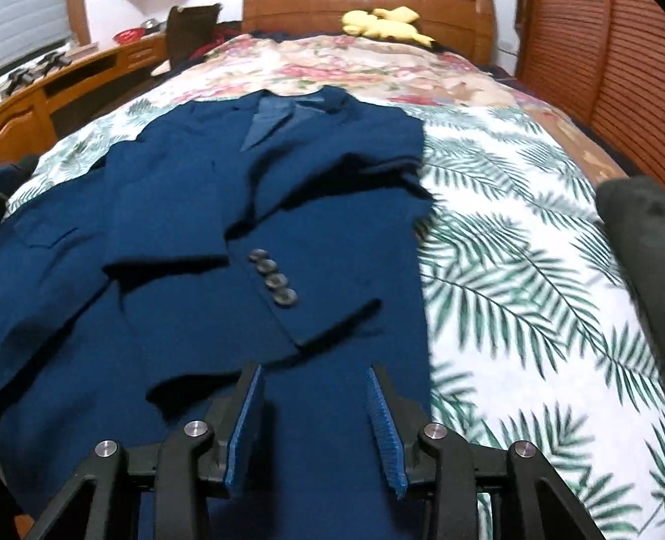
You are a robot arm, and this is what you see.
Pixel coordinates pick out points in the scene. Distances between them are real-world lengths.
How far is the spot at (303, 399) away from the spot at (460, 373)? Tell me briefly.
Around 92 millimetres.
depth check: the spot at (460, 373) vs the spot at (392, 189), which is farther
Tell me briefly.
The spot at (392, 189) is further away.
what is distance between the spot at (345, 365) and the spot at (392, 189)
Tell me briefly.
Close to 190 millimetres.
